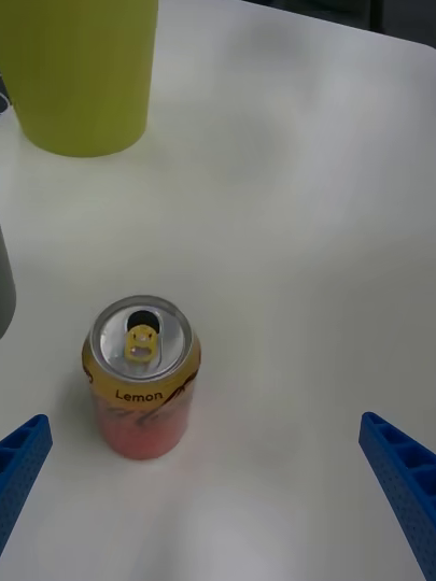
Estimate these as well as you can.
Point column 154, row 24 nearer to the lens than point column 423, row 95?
Yep.
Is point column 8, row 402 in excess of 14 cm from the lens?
Yep.
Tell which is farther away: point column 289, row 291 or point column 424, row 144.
Point column 424, row 144.
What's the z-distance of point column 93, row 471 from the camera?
Roughly 29.4 cm.
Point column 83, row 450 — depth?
Roughly 30.2 cm.
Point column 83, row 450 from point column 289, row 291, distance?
Roughly 23.7 cm.
